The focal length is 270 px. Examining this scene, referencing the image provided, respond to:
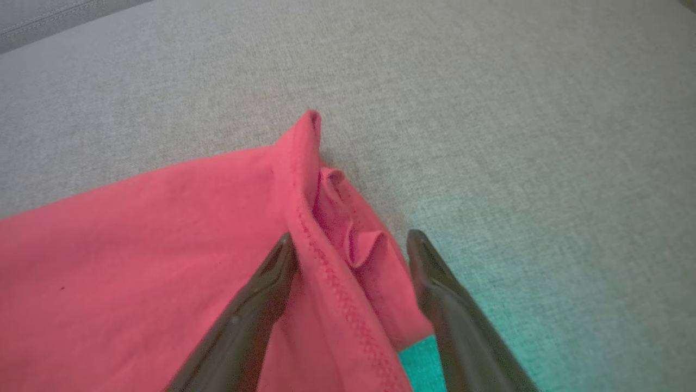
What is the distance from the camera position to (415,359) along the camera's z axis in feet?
0.309

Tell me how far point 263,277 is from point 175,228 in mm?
51

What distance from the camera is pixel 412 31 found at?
16.4cm

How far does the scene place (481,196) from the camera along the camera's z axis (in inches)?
4.61

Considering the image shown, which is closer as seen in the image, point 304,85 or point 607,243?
point 607,243

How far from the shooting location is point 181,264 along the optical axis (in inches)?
4.08

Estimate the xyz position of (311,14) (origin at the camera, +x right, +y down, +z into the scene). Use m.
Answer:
(-0.025, -0.137, 0.178)

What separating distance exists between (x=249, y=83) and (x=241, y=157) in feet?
0.202

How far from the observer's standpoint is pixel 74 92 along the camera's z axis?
161 mm

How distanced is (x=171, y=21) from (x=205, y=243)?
0.193m

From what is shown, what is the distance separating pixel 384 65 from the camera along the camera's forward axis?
15.2 cm

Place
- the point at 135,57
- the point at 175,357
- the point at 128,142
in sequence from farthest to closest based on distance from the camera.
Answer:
the point at 135,57 > the point at 128,142 > the point at 175,357

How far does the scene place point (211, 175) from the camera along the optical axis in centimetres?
11.2

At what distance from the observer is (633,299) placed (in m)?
0.098

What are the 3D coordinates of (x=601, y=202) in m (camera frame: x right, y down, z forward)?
(0.111, -0.006, 0.114)

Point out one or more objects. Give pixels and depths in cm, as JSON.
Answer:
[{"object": "red hem", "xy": [321, 256], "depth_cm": 9.2}]

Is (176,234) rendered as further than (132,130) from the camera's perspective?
No

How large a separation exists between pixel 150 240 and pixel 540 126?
18.5cm
